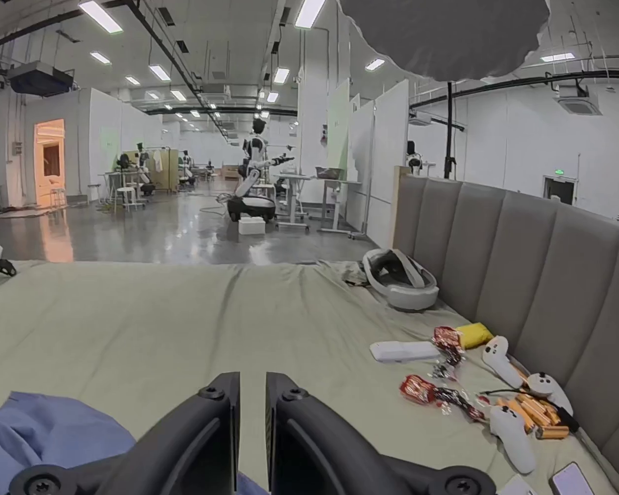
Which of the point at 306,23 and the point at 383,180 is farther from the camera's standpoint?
the point at 306,23

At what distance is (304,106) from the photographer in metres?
5.70

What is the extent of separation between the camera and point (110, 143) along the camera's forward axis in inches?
224.48

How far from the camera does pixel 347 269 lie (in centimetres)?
100.2

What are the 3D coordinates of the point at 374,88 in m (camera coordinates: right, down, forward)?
(1.766, -3.928, 6.278)

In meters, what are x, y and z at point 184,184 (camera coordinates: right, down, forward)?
(-3.039, -1.609, 6.361)

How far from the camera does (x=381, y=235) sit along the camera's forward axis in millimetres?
3173

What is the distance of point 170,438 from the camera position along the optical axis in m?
0.06

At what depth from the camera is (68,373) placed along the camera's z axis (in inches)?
12.77

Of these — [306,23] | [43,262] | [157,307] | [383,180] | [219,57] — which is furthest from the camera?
[219,57]

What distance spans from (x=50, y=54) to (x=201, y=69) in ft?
13.81

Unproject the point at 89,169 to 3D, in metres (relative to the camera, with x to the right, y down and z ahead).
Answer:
(-5.180, -2.015, 5.153)

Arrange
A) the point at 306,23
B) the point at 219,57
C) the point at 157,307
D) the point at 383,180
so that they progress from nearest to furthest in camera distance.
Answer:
the point at 157,307
the point at 383,180
the point at 306,23
the point at 219,57

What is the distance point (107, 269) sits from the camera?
2.574ft

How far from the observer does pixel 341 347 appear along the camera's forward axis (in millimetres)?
552

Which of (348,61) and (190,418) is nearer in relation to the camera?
(190,418)

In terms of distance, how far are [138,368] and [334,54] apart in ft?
22.78

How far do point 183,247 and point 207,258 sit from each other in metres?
0.51

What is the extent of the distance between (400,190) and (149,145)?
726.6 cm

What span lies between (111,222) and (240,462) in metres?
4.77

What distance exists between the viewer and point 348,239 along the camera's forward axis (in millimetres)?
3738

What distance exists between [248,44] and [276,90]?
1.49 m

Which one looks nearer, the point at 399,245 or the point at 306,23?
the point at 399,245
